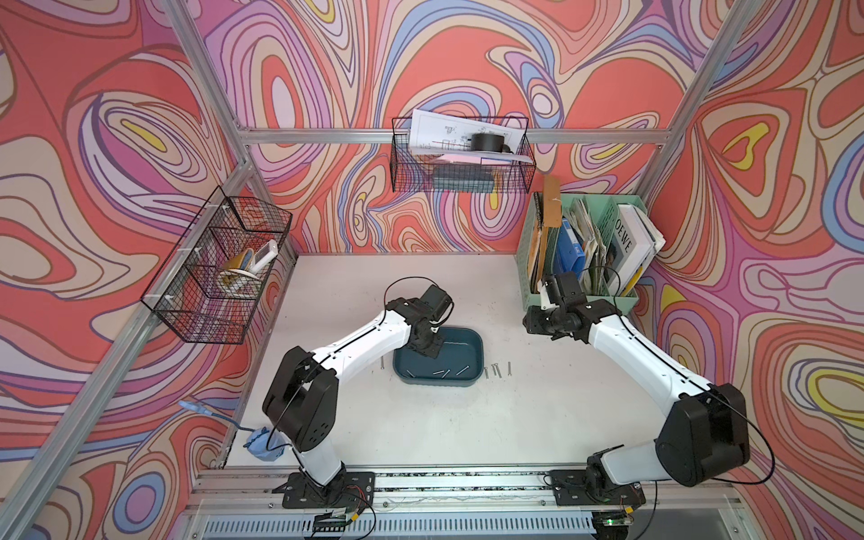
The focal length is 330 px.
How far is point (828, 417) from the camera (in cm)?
56.4
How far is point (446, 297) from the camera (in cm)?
71.9
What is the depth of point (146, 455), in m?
0.635
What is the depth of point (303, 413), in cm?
45.5
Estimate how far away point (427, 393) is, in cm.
89.7
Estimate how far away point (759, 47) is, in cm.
68.5
